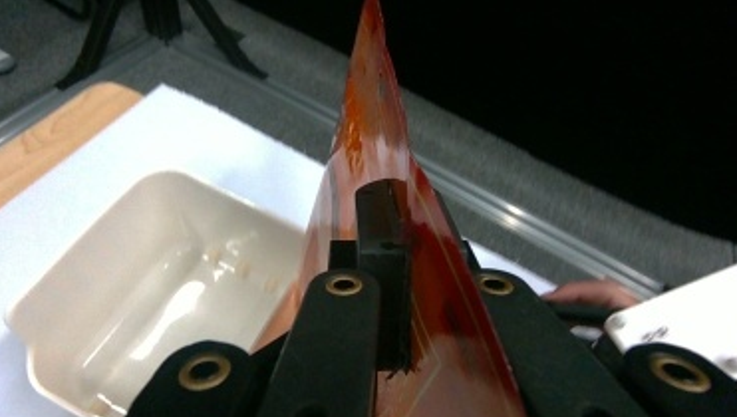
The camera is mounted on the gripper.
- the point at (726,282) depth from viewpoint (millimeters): 222
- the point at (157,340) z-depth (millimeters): 299
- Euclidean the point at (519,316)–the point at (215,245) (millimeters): 294
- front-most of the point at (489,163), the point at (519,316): point at (519,316)
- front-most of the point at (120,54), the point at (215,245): point at (215,245)
